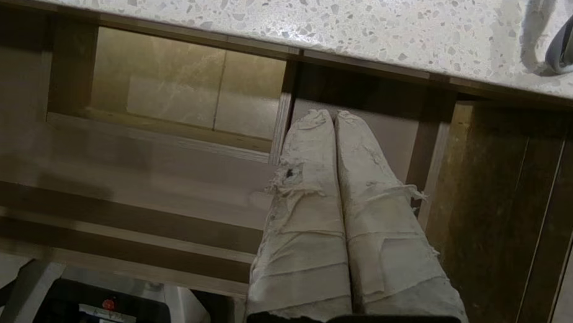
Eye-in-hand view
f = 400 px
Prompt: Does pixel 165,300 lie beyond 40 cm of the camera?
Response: yes

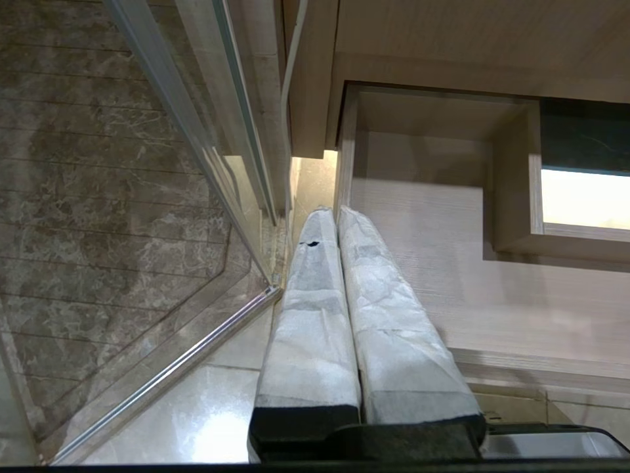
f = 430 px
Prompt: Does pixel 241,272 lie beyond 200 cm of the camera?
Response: no

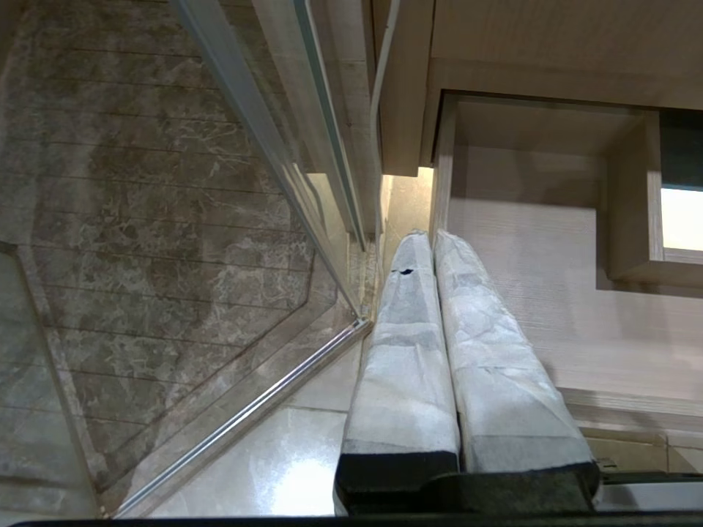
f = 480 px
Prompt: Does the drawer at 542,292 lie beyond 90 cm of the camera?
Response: no

